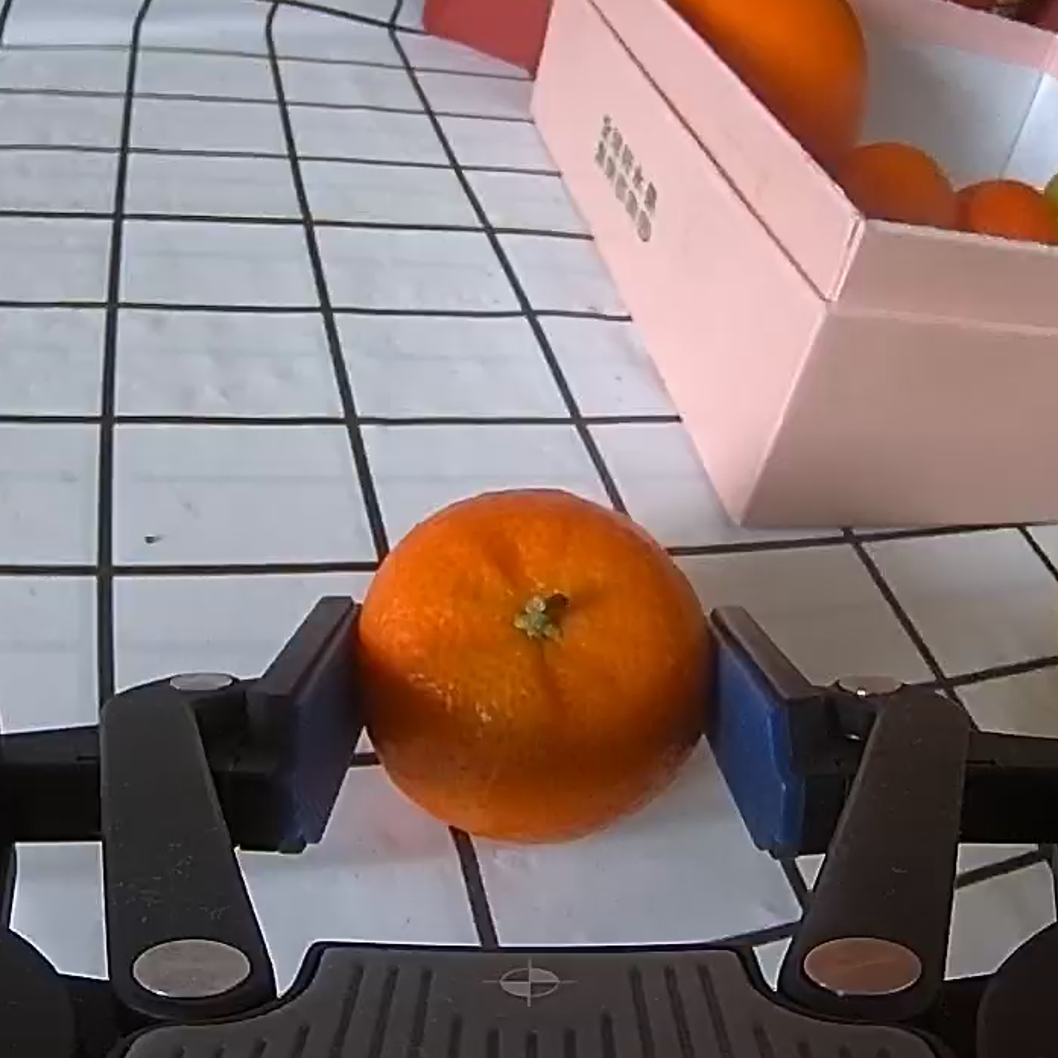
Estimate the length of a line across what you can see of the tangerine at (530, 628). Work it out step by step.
Real span ≈ 4.4 cm
Endpoints: (524, 490), (541, 844)
Span in the image = √((541 - 524)² + (844 - 490)²) = 354 px
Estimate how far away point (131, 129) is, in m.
0.307
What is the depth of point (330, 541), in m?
0.192
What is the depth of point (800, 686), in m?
0.113
